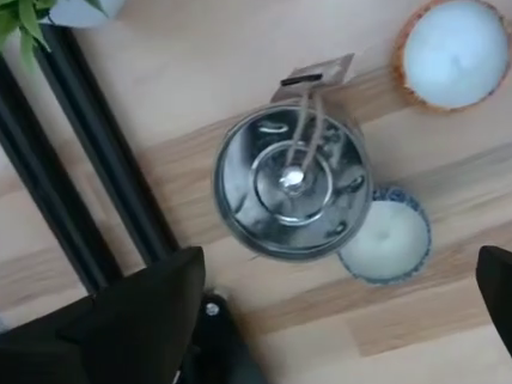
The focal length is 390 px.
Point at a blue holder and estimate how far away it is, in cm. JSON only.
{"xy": [384, 239], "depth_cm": 25.8}
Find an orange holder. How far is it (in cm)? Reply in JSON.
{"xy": [453, 53], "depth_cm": 22.0}
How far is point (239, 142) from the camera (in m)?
0.19
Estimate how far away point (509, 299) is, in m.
0.09
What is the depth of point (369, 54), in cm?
25.6
